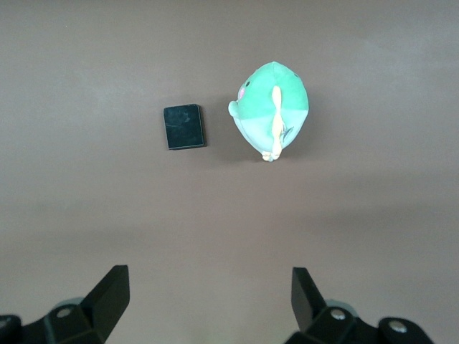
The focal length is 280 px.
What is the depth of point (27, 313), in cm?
64.9
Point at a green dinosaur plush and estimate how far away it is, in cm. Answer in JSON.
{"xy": [270, 109], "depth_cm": 37.5}
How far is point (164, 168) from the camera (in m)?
0.577
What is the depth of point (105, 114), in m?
0.564
